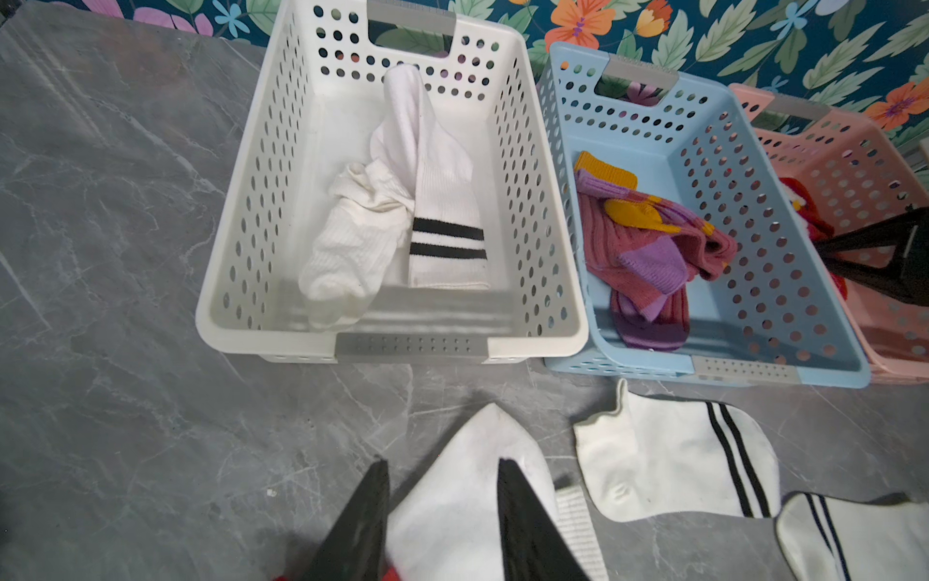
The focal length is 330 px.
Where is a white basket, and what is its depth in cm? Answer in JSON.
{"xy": [317, 103], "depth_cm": 32.5}
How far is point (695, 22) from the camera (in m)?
0.365
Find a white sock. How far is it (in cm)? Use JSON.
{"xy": [666, 456], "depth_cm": 25.8}
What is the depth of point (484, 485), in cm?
21.4
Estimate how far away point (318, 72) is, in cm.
31.8
